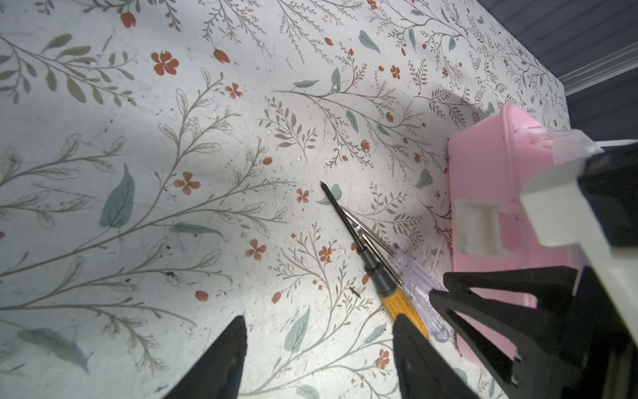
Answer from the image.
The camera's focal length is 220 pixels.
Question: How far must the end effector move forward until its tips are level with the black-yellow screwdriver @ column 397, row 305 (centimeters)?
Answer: 7.3 cm.

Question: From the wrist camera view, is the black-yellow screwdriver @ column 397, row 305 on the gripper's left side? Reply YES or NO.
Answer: NO.

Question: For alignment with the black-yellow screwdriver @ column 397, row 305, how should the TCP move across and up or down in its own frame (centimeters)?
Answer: Right 6.9 cm, down 7.5 cm.

